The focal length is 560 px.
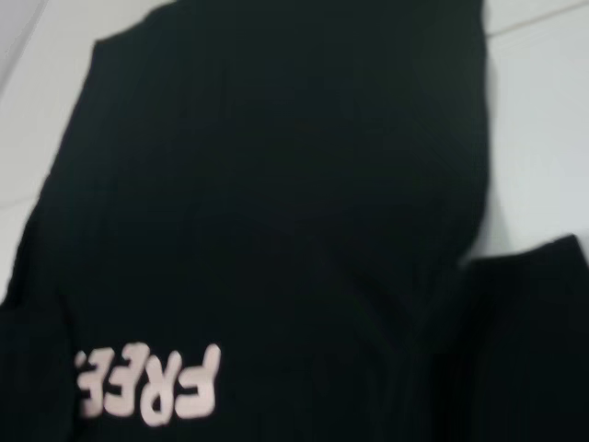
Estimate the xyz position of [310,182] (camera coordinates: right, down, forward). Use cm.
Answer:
(0.8, -3.0, 41.4)

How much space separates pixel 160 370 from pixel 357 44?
0.300 m

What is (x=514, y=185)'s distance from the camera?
319 millimetres

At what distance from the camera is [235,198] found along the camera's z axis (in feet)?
1.496

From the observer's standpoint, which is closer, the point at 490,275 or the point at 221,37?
the point at 490,275

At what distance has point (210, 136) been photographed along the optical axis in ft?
1.705

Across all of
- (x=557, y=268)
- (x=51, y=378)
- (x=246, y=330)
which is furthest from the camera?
(x=51, y=378)

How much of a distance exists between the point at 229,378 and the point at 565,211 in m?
0.229

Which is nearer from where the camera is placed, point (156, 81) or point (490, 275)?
point (490, 275)

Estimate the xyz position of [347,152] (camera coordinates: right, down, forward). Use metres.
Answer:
(0.035, -0.051, 0.407)

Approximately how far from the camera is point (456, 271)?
0.305 m

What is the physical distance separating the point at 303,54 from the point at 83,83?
395mm

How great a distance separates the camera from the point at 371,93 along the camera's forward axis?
422 millimetres

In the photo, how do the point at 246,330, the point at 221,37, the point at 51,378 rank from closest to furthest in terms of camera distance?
the point at 246,330 < the point at 51,378 < the point at 221,37

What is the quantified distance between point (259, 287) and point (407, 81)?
0.183 m

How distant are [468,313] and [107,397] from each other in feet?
0.951

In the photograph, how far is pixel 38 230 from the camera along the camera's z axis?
0.623 m

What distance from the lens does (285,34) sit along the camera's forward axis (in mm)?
528

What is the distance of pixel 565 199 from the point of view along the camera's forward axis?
29.9 centimetres

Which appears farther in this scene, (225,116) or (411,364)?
(225,116)

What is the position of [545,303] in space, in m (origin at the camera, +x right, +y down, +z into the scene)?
(0.121, 0.040, 0.277)

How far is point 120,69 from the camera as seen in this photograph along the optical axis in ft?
2.322

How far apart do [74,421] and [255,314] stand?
182mm
